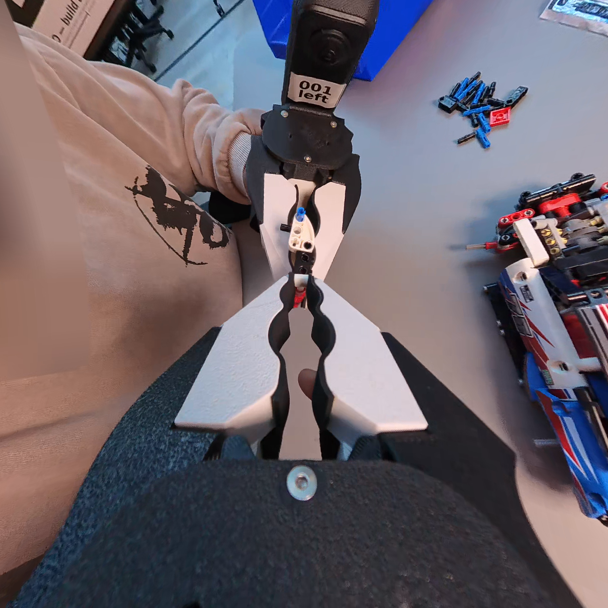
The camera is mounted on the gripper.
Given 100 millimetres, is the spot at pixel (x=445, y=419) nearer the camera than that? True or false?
True
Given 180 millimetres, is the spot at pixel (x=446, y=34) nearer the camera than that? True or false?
False
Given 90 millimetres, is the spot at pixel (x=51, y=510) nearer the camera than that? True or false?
False
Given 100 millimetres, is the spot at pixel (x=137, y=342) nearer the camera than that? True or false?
False
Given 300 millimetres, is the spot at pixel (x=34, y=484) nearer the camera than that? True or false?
True
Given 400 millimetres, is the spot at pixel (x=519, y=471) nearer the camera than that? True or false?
True
